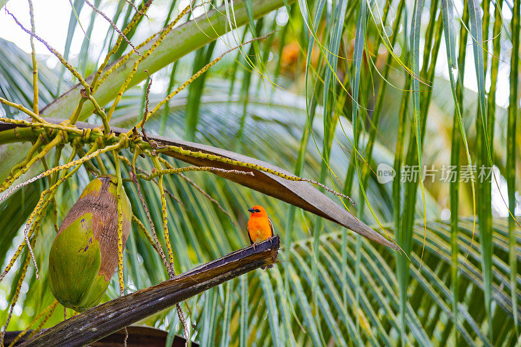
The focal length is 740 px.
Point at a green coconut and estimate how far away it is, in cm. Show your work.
Location: (88, 245)
Edges: (68, 306), (110, 175)
Apparent size = sqrt((110 - 68)^2 + (306 - 175)^2) = 138 px
Physical size ≈ 24.0 cm
Distance = focal length * physical size / apparent size = 740 * 24.0 / 138 = 128.7 cm
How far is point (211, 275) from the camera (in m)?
1.267
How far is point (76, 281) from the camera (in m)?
1.280
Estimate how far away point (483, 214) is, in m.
1.393
